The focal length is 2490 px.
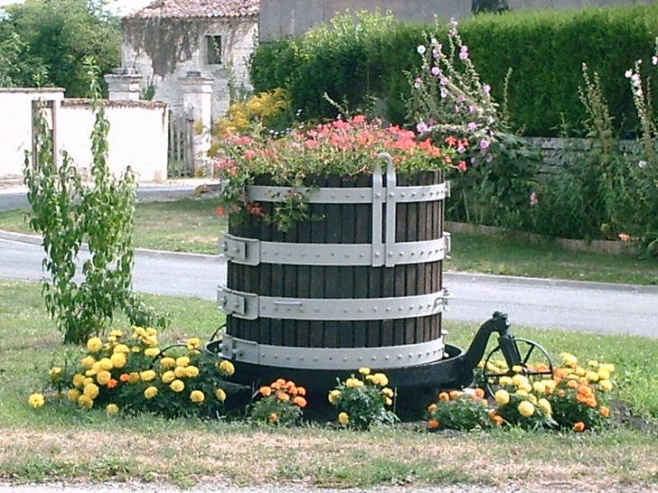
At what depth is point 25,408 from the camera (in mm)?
14625

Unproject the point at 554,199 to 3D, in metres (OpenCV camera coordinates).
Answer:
(3.40, -0.71, 37.44)

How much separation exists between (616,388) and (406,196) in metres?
2.45

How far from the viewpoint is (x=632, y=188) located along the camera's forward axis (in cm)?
3544

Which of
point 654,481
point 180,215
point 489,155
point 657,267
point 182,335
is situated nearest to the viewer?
point 654,481

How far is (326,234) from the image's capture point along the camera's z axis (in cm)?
1476

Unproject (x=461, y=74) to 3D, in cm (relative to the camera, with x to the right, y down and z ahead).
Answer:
(220, -286, 4125)

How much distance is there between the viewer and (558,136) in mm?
39594

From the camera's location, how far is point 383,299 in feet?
48.9

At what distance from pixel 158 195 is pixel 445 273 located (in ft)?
87.9

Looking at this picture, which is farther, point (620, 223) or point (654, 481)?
point (620, 223)

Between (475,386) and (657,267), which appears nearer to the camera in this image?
(475,386)

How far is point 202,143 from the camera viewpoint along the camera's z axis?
71.2 metres

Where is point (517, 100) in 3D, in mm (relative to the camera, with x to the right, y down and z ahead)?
(3058, -2370, 40313)

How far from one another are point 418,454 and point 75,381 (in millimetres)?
3884

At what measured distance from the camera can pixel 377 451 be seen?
12.0 metres

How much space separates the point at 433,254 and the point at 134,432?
2.98m

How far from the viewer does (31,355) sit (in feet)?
60.6

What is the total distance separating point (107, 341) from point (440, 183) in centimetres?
263

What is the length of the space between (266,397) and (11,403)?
159cm

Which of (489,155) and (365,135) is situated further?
(489,155)

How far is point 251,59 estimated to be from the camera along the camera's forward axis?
55812 millimetres

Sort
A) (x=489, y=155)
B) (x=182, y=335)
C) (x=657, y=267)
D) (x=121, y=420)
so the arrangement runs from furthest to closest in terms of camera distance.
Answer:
(x=489, y=155), (x=657, y=267), (x=182, y=335), (x=121, y=420)
